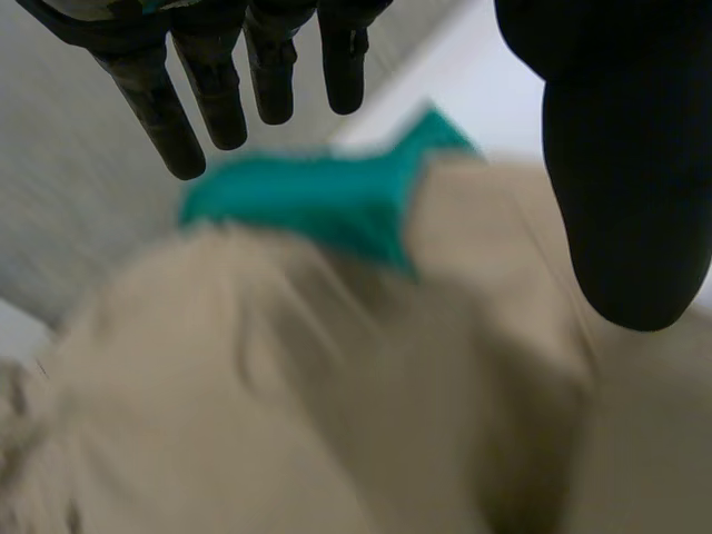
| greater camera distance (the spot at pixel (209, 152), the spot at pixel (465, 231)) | The spot at pixel (209, 152) |
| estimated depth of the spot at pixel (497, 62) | 17.2 inches |
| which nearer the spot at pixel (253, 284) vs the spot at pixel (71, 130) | The spot at pixel (253, 284) |
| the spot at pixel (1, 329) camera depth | 17.7 inches |
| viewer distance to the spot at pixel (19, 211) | 19.4 inches |
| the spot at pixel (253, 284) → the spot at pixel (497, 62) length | 14.0 inches |
